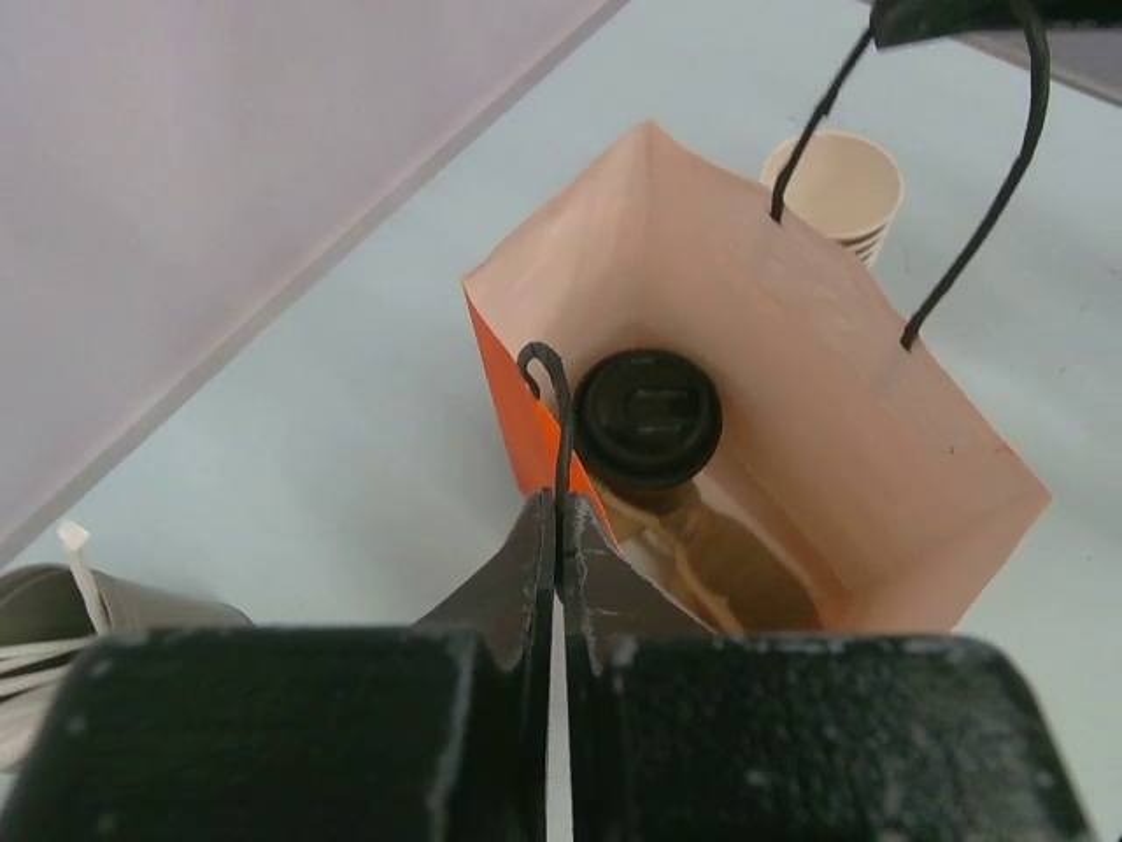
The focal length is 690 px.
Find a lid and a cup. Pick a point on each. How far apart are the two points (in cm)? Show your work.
Lid: pixel (649, 407), depth ≈ 40.3 cm
Cup: pixel (847, 183), depth ≈ 47.3 cm
Offset in the image plane ≈ 21.6 cm
Depth offset = 47.3 - 40.3 = 7.0 cm
Straight-line distance = sqrt(offset in the image plane^2 + depth offset^2) = sqrt(21.6^2 + 7.0^2) = 22.7 cm
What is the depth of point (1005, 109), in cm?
61.6
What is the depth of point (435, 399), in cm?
56.2
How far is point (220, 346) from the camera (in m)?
0.615
